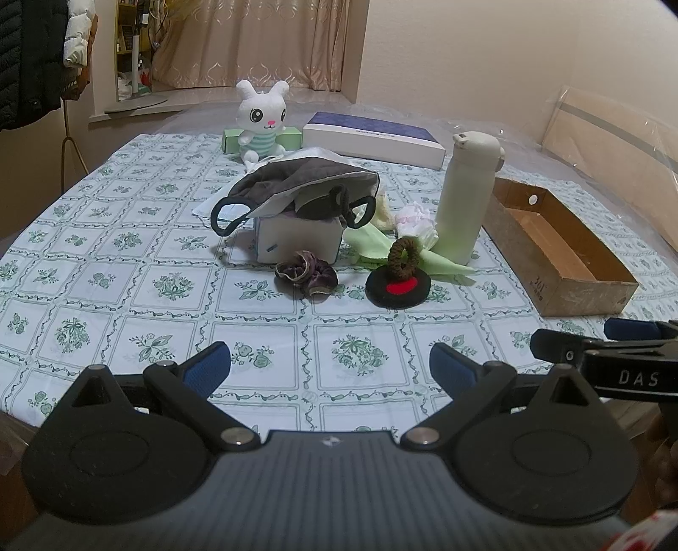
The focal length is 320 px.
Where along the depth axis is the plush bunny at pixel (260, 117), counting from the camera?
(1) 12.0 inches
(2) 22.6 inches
2
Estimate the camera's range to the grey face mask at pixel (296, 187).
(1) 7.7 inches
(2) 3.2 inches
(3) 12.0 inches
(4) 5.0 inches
3
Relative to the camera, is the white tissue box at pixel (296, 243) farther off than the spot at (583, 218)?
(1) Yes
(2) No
2
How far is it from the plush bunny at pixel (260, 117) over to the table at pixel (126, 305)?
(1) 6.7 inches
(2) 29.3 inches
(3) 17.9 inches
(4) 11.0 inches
3
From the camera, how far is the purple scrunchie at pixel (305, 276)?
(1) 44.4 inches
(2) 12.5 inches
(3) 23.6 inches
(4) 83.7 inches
2
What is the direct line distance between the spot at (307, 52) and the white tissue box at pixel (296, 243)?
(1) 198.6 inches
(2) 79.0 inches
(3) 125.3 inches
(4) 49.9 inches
2
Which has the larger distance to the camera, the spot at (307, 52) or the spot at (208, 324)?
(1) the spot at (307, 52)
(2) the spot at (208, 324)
1
